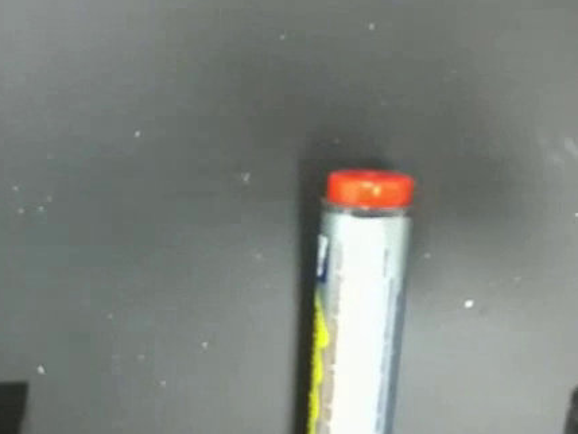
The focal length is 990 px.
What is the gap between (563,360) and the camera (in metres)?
0.237

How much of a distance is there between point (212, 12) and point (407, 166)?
5.4 cm

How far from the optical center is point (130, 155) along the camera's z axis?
0.218 meters

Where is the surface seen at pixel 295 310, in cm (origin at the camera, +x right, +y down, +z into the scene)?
(0.1, 2.2, 22.9)

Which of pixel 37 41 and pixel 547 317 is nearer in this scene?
pixel 37 41

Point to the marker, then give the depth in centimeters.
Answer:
(357, 395), 21.5 centimeters

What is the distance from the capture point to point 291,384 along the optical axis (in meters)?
0.232

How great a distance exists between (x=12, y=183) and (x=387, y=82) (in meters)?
0.085

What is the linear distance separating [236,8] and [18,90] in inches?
1.97

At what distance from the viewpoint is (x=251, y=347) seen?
22.9cm

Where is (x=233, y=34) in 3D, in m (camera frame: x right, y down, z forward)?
(-0.012, -0.039, 0.216)

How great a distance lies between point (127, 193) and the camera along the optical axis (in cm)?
22.0

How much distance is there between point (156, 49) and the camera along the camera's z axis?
21.5 cm

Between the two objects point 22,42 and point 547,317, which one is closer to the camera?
point 22,42

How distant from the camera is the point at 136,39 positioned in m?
0.214

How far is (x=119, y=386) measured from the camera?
0.748 ft

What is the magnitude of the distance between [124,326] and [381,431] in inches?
2.45
